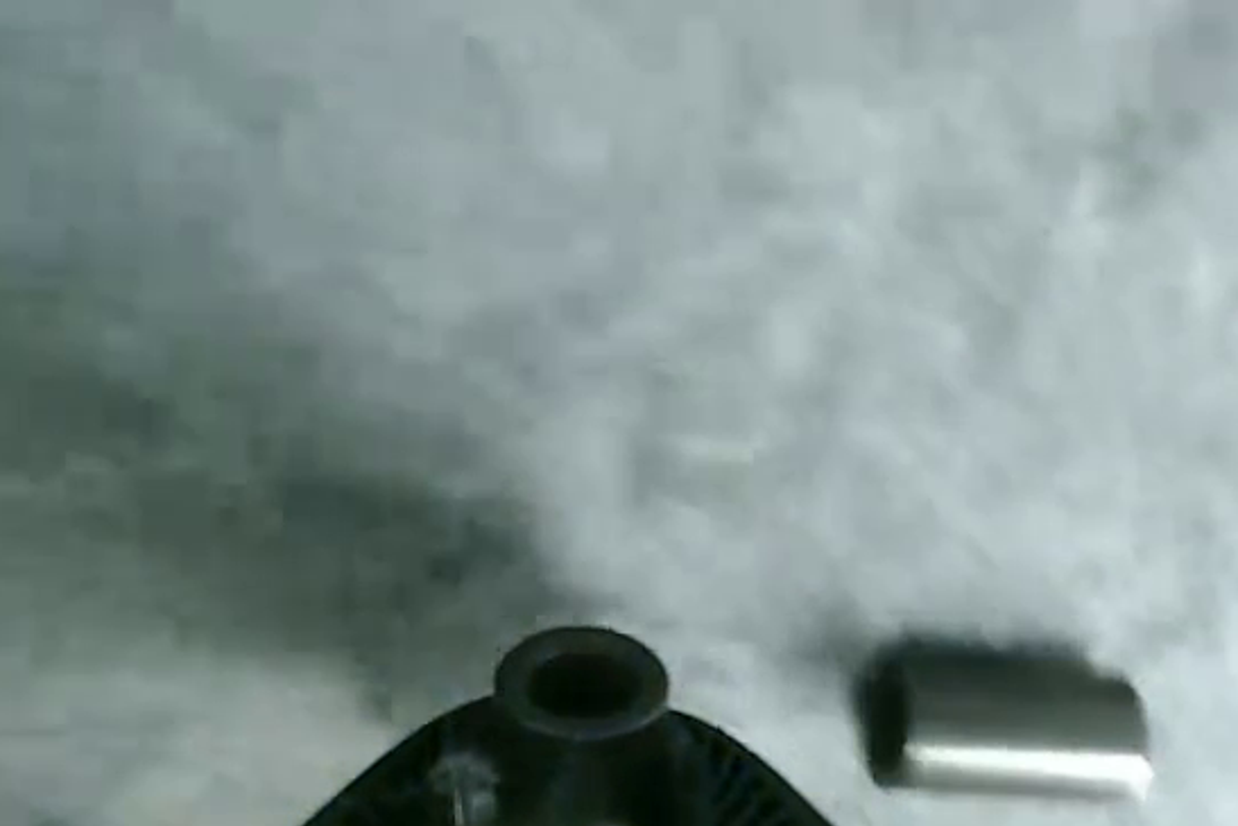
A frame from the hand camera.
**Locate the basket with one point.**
This photo doesn't show any basket.

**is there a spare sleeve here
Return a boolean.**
True

